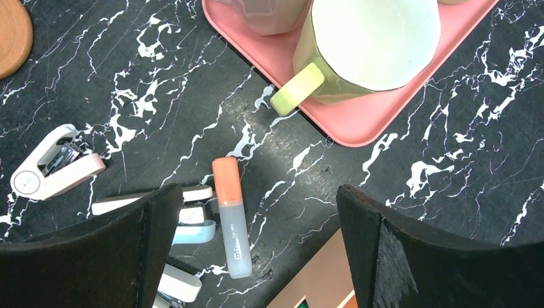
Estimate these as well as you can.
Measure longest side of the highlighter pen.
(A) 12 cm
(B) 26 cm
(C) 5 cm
(A) 12 cm
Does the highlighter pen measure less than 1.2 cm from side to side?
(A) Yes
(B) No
(B) No
